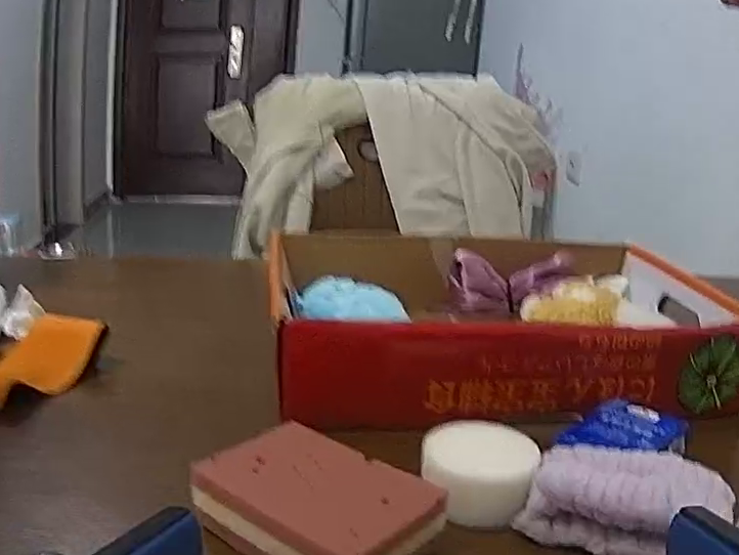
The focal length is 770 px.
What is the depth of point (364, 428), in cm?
44.6
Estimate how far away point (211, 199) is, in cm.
463.2
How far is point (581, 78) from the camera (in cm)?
200.2
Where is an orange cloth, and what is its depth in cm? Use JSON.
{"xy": [32, 361], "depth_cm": 46.5}
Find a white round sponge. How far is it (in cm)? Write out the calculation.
Pixel: (479, 469)
Edges: (420, 455), (529, 491)
Apparent span = √((529 - 420)² + (491 - 455)²) = 115 px
Real span ≈ 5.5 cm
Distance from the camera = focal length × real span / apparent span = 770 × 5.5 / 115 = 36.8 cm
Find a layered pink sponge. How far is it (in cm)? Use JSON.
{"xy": [323, 510], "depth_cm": 31.1}
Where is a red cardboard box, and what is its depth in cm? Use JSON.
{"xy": [513, 367], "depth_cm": 44.9}
